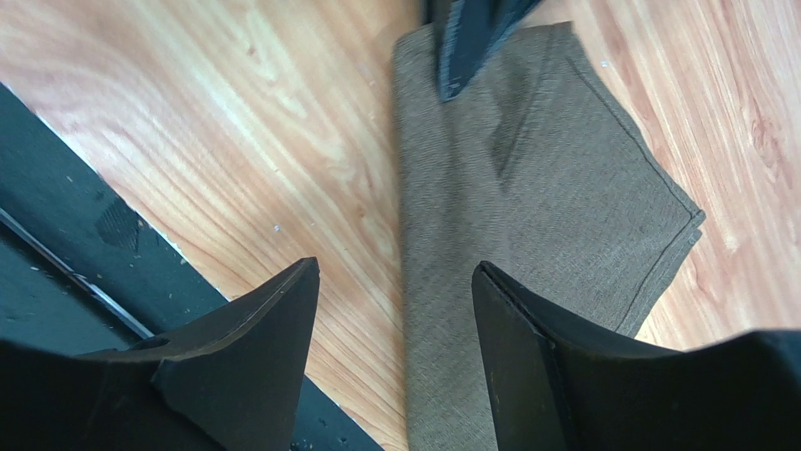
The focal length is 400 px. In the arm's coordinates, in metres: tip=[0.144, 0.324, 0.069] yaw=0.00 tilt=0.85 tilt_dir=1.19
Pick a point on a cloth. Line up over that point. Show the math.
Cloth: at (540, 193)
Going straight down, the gripper lands at: (349, 246)
Offset right in the picture ≈ 0.119 m
Offset up in the picture ≈ 0.024 m
Picture right, in the arm's axes = (cos(yaw), sin(yaw)) = (cos(0.00), sin(0.00)) = (1.000, 0.000)
Picture up, in the arm's axes = (-sin(yaw), cos(yaw)) = (0.000, 1.000)
Move = offset right * picture right + offset up * picture up = 0.119 * (1.000, 0.000) + 0.024 * (0.000, 1.000) = (0.119, 0.024) m
New position = tip + move = (0.144, 0.324) + (0.119, 0.024) = (0.263, 0.348) m
Distance to move = sqrt(0.119^2 + 0.024^2) = 0.121 m
Already lined up (within 0.02 m)? 0.121 >= 0.02, so no
